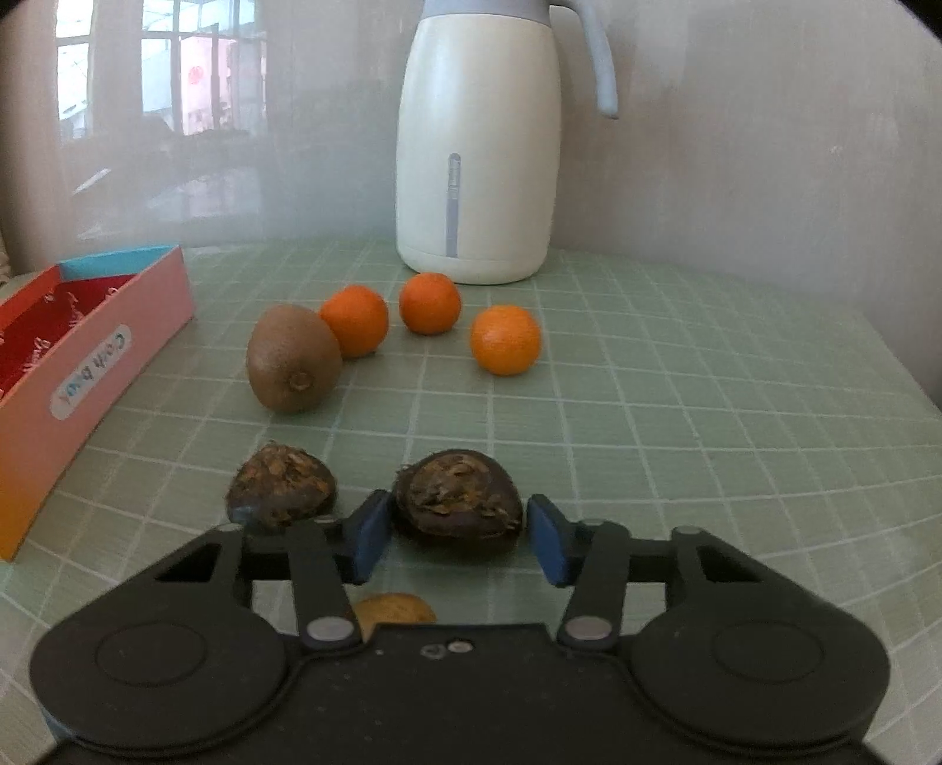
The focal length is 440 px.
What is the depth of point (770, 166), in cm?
34.4
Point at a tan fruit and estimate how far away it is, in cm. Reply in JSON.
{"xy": [393, 612], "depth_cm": 11.2}
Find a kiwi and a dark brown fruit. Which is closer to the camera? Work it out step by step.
Kiwi: pixel (293, 358), depth: about 18.9 cm
Dark brown fruit: pixel (460, 498), depth: about 14.5 cm
Comparison: 14.5 < 18.9
Closer: dark brown fruit
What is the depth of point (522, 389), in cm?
23.7
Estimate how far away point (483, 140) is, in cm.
26.7
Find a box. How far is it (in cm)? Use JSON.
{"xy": [89, 377], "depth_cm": 18.1}
